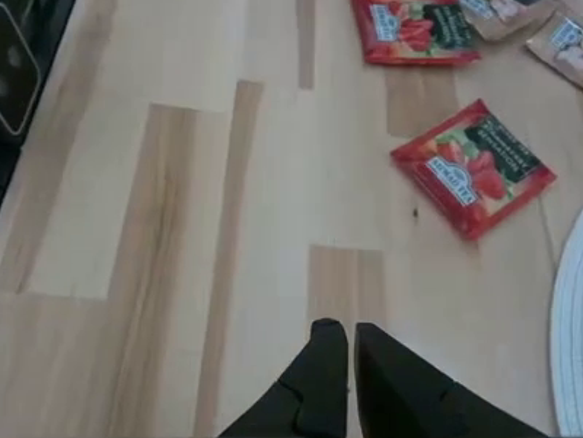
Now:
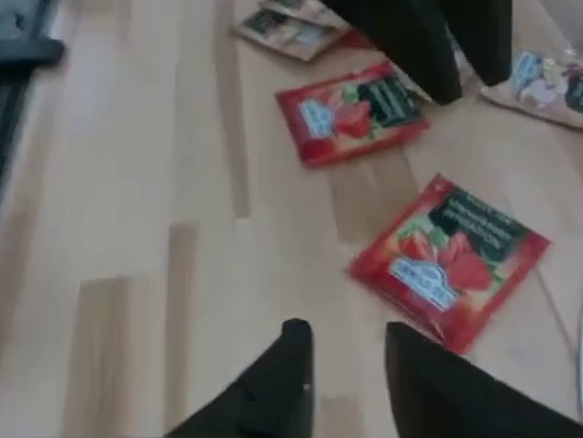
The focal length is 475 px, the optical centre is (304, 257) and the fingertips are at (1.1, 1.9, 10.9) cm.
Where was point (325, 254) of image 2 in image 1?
[374, 140]
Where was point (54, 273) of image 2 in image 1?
[124, 89]
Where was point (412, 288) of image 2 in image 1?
[442, 182]
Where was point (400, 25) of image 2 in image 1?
out of view
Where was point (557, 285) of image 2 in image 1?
[552, 213]
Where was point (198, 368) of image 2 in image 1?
[252, 210]
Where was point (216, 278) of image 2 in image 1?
[276, 134]
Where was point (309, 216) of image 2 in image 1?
[364, 105]
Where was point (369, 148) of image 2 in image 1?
[424, 62]
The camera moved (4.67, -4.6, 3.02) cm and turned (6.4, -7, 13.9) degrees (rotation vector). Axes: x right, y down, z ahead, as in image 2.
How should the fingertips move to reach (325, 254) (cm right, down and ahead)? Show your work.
In image 1: (374, 140)
Lens distortion: small
Corrected for the turn = (374, 140) rotated by (-6.4, 7, -13.9) degrees = (408, 172)
Disparity in x = 408 - 325 = 83 px
Pixels from centre = 408 - 304 = 104 px
Depth = (focal length * move right - pixels from centre * move ahead) / disparity = (475 * 4.67 - 104 * 3.02) / 83 = (2218.25 - 314.08) / 83 = 1904.17 / 83 = 22.9 cm
Right of the camera = (x - centre x) * depth / focal length = (325 - 304) * 22.9 / 475 = 1.0 cm
Down from the camera = (y - centre y) * depth / focal length = (254 - 257) * 22.9 / 475 = -0.1 cm
From the fingertips = (right, down, depth) - fingertips = (1.0, -0.1, 22.9) - (1.1, 1.9, 10.9) = (-0.1, -2.0, 12.0) cm
Between the fingers? no
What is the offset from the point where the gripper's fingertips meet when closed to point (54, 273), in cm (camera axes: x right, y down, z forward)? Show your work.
In image 1: (124, 89)
Lens distortion: small
Corrected for the turn = (124, 89) rotated by (-6.4, 7, -13.9) degrees = (165, 189)
Disparity in x = 165 - 54 = 111 px
Pixels from centre = 165 - 304 = -139 px
Depth = (focal length * move right - pixels from centre * move ahead) / disparity = (475 * 4.67 - (-139) * 3.02) / 111 = (2218.25 - (-419.78)) / 111 = 2638.03 / 111 = 23.8 cm
Right of the camera = (x - centre x) * depth / focal length = (54 - 304) * 23.8 / 475 = -12.5 cm
Down from the camera = (y - centre y) * depth / focal length = (273 - 257) * 23.8 / 475 = 0.8 cm
From the fingertips = (right, down, depth) - fingertips = (-12.5, 0.8, 23.8) - (1.1, 1.9, 10.9) = (-13.6, -1.1, 12.9) cm
Between the fingers? no
